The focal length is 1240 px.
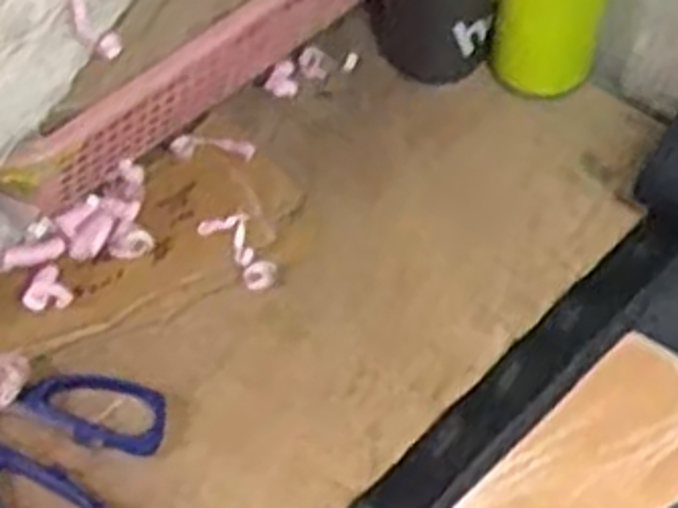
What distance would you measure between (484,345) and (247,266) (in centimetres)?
13.9

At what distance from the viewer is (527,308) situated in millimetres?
707

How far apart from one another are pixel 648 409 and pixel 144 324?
273 millimetres

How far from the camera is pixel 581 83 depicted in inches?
31.51

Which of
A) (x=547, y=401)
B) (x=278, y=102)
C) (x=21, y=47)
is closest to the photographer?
(x=21, y=47)

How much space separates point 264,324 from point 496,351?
0.421 feet

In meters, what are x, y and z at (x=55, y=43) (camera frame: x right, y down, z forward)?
(-0.138, -0.102, 0.589)

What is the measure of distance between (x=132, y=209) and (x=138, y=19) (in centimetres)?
14.7

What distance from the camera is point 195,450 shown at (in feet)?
2.132

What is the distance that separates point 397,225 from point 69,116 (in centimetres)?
21.3

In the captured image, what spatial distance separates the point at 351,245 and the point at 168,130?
13.7cm

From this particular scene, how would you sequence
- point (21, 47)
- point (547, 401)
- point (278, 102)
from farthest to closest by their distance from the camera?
1. point (278, 102)
2. point (547, 401)
3. point (21, 47)

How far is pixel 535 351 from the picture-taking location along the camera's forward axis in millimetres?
689

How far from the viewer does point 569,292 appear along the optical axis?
0.711 m

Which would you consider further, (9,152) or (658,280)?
(658,280)

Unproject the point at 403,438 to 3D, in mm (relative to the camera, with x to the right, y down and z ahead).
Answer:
(33, 95, 659)

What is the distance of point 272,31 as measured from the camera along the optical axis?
771 millimetres

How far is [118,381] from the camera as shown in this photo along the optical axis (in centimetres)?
67.4

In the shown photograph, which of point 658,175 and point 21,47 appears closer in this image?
point 21,47

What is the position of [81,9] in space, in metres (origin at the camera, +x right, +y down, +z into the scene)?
(-0.124, -0.118, 0.585)

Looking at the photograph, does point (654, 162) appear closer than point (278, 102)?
Yes

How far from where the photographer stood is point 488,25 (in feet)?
2.566

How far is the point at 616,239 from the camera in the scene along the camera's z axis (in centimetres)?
73.4
